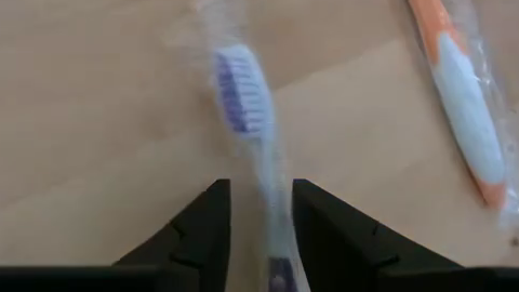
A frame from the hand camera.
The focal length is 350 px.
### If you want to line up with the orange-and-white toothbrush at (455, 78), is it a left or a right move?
I'd say right.

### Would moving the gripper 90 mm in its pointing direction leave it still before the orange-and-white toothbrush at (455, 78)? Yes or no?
No

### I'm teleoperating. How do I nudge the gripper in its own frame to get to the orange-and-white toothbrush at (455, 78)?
Shift 81 mm right, 27 mm up and 41 mm forward.

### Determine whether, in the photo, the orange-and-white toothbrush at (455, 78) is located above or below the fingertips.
In the photo, the orange-and-white toothbrush at (455, 78) is above the fingertips.

